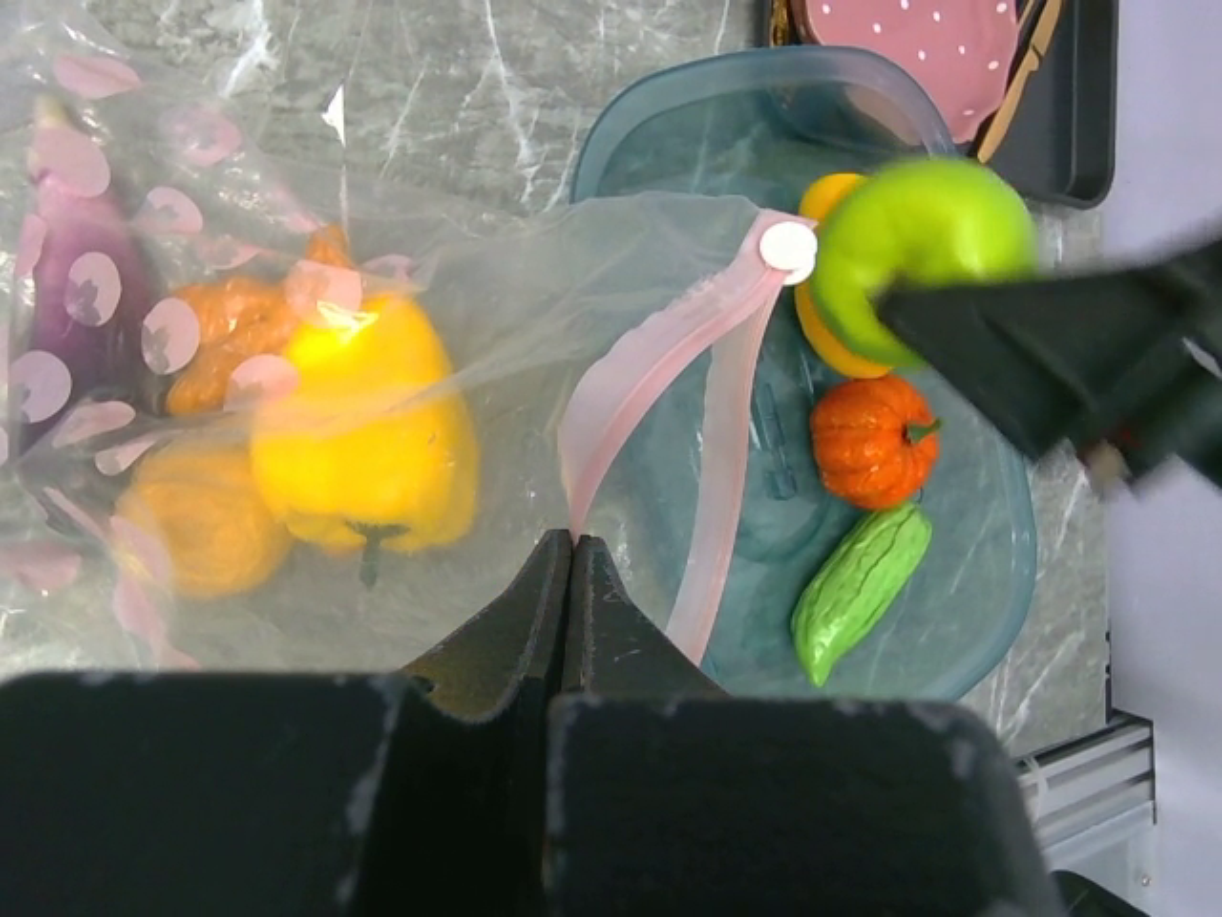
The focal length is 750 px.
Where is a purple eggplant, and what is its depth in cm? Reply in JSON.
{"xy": [86, 287], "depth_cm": 29.7}
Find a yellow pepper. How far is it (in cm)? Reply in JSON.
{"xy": [373, 430], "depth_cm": 27.6}
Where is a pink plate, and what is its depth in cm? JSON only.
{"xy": [907, 39], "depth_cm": 49.3}
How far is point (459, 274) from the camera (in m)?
0.37
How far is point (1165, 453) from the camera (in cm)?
21.6
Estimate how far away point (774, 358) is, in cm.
46.2
